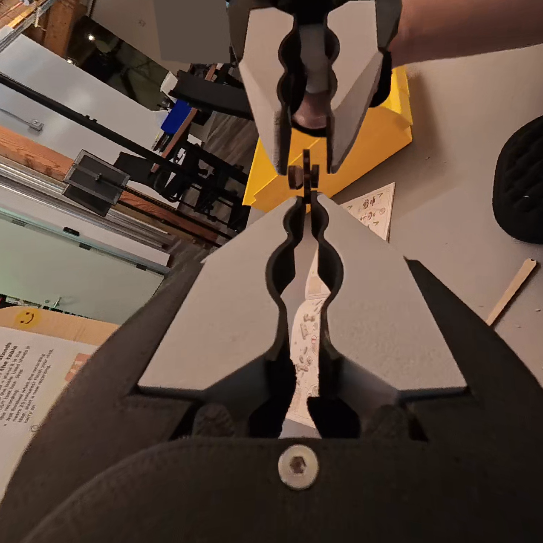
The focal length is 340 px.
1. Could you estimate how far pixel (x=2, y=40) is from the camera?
4.424 m
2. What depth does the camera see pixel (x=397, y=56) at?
0.256 m
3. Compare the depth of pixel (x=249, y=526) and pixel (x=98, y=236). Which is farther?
Pixel (x=98, y=236)
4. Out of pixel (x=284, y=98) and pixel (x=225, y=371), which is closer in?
Pixel (x=225, y=371)
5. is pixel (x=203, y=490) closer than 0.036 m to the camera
No
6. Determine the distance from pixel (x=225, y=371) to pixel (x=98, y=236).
4.447 m
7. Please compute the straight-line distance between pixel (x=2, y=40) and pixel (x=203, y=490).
6.295 m
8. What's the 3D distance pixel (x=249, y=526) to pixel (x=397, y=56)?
0.315 m
